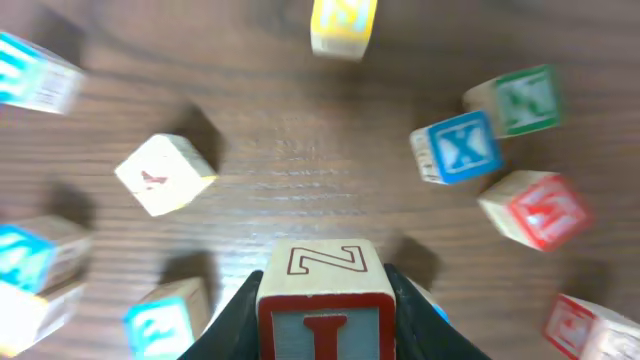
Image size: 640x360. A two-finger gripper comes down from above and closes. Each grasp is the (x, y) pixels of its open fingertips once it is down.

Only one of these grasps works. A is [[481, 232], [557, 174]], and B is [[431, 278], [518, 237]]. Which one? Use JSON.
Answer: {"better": "A", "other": "finger_hits_object"}

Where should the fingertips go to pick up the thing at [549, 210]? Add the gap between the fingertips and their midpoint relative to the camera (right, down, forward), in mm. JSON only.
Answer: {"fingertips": [[480, 241], [561, 169]], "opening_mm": 61, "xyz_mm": [117, 15, 184]}

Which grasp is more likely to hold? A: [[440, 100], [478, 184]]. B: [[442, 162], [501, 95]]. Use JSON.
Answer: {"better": "A", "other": "too_narrow"}

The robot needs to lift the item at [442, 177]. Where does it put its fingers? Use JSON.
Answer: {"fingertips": [[422, 190], [522, 66]]}

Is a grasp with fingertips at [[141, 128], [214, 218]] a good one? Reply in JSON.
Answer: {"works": true}

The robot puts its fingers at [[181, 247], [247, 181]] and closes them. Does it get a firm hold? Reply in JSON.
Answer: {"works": false, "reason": "misses"}

